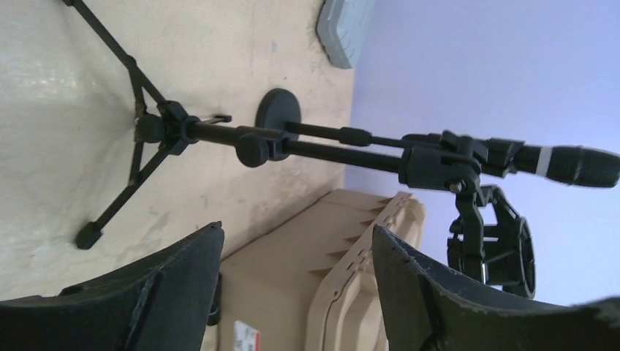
> How far must you still advance to be level with the black microphone near (580, 166)? Answer in inches.
Around 5.9 inches
> which way to nudge the arm for the black microphone near (580, 166), left or right
Right
